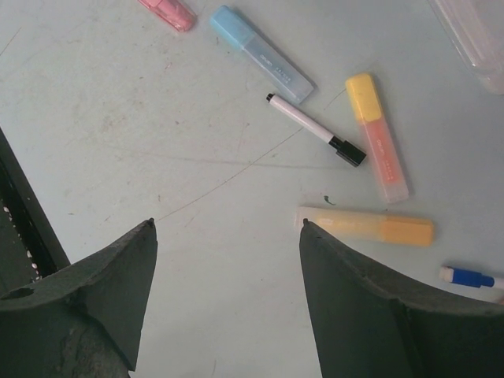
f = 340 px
Operator question: is the yellow highlighter seen at column 367, row 229 to the gripper's left in this view?
[A] No [B] Yes
A
lateral delta fingertips to the blue-capped pen seen at column 501, row 283
[A] 9.0 inches to the right [B] 9.0 inches to the left
A
Quick check: fingertips to the black-capped white marker seen at column 316, row 131, along the approach axis, how far?
[A] 6.0 inches [B] 13.1 inches
A
How far does the arm still need to advance before the fingertips are even with the yellow highlighter seen at column 367, row 229?
[A] 6.2 inches [B] 0.7 inches [C] 1.4 inches [D] 3.0 inches
D
If the gripper moves 2 inches in the direction it points, is it still short of the blue-capped pen seen at column 501, row 283, or not?
[A] No [B] Yes
A
Is the black-capped white marker seen at column 316, row 131 left or right of the robot hand?
[A] left [B] right
B
